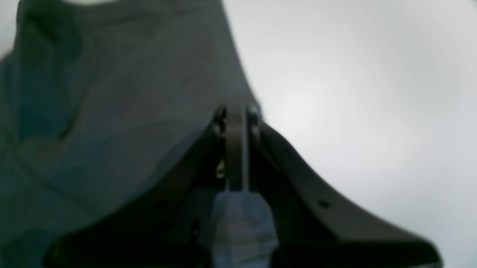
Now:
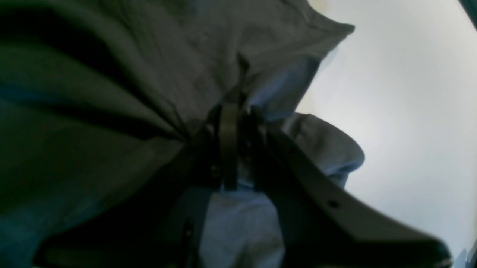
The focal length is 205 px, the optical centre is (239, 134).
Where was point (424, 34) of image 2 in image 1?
[458, 98]
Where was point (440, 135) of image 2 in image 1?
out of view
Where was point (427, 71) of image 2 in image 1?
[470, 152]
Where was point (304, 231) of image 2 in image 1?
on the gripper
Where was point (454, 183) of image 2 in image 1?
out of view
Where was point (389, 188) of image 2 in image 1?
out of view
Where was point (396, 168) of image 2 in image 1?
out of view
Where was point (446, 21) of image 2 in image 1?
out of view
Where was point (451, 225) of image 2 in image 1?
out of view
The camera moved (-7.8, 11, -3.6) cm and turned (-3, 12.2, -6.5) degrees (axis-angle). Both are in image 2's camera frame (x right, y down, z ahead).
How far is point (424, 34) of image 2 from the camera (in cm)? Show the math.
In image 1: (458, 98)
Lens distortion: too large to triangulate
Depth by eye ≈ 27.0 cm
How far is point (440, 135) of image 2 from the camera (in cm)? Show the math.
In image 1: out of view, so can't triangulate
Depth by eye ≈ 26.7 cm
